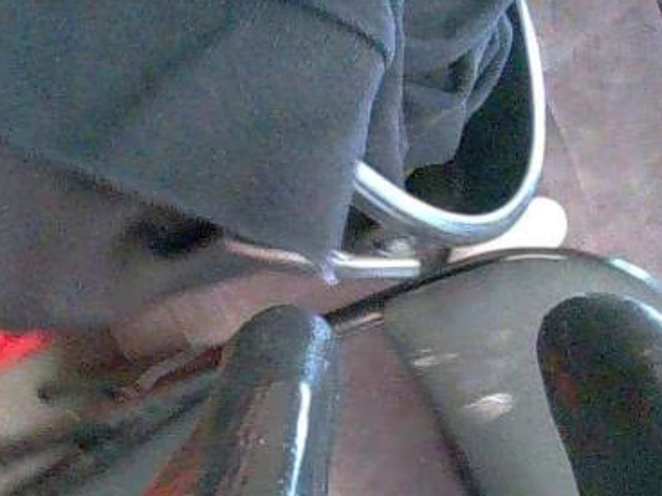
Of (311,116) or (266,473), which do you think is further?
(311,116)

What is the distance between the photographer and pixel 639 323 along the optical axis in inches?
3.32

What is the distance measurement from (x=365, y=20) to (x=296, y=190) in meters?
0.04

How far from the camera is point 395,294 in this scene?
48.8 cm

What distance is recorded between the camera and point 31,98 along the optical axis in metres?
0.13

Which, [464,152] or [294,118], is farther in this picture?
[464,152]

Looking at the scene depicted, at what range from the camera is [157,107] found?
5.42 inches

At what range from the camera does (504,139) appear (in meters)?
0.37

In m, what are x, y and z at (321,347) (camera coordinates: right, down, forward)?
(-0.001, 0.012, 0.086)

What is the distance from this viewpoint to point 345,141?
0.15m

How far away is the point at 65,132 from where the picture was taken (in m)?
0.13

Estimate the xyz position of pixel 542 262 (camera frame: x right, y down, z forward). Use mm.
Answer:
(136, 10, 474)

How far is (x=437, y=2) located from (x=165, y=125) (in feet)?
0.46

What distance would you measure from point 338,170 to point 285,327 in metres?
0.07

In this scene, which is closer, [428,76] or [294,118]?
[294,118]

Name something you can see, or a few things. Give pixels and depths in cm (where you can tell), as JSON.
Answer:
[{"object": "hanging black cloth", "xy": [112, 51], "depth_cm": 13.5}, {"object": "curved silver wire", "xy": [462, 220]}]

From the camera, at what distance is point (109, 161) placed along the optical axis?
13.6cm

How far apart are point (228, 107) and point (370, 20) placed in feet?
0.12
